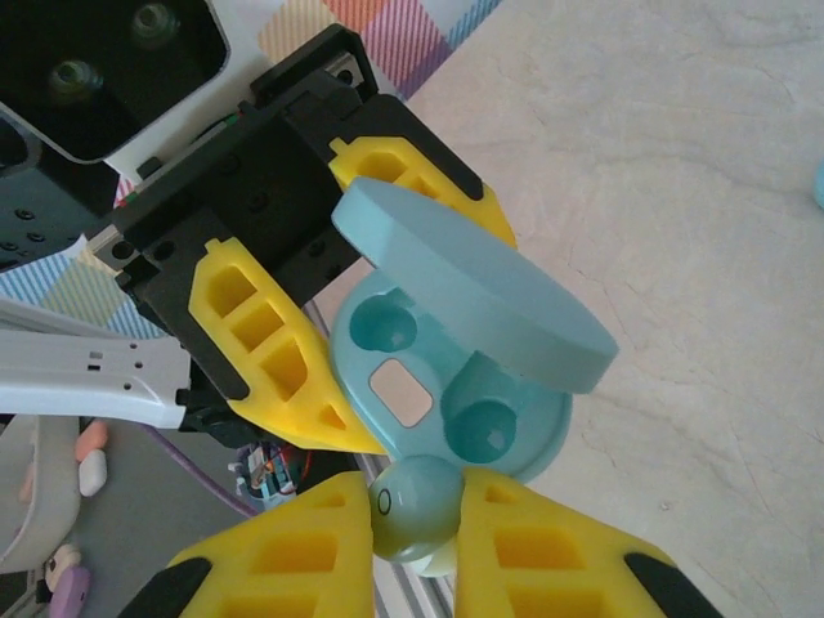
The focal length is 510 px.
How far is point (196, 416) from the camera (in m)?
0.402
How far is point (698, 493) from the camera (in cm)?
31.0
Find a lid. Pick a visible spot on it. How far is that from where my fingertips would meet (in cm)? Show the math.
Where the fingertips would meet: at (414, 501), depth ~ 9.3 cm
Lid: at (491, 296), depth ~ 7.2 cm
Ahead = object depth - fingertip depth = 7.2 - 9.3 = -2.1 cm
Right of the fingertips ~ 1.1 cm
Down from the fingertips ~ -3.7 cm
Total distance = sqrt(ahead**2 + right**2 + down**2) = sqrt((-2.1)**2 + 1.1**2 + (-3.7)**2) = 4.4 cm
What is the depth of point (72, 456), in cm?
72.9
